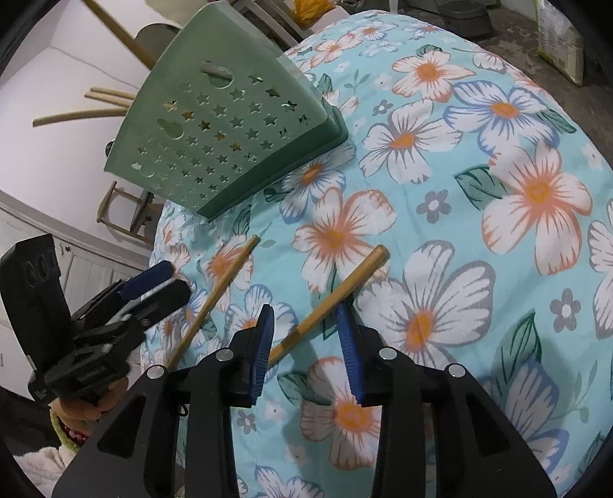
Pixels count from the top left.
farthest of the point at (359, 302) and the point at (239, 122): the point at (239, 122)
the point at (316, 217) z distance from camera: 15 cm
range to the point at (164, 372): 6 cm
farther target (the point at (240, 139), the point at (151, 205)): the point at (151, 205)
